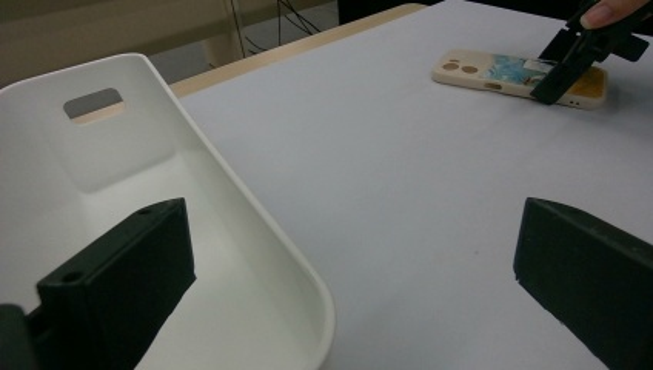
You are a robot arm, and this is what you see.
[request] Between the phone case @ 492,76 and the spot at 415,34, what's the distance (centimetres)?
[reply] roughly 18.4 centimeters
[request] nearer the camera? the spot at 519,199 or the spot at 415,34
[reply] That's the spot at 519,199.
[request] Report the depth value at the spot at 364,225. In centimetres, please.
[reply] I'd say 24.2 centimeters.
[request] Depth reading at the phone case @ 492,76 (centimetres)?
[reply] About 36.2 centimeters from the camera.
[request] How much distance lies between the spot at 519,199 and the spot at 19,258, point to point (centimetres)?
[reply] Roughly 36.0 centimeters.
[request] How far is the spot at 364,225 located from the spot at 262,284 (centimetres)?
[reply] Roughly 8.2 centimeters in a straight line.
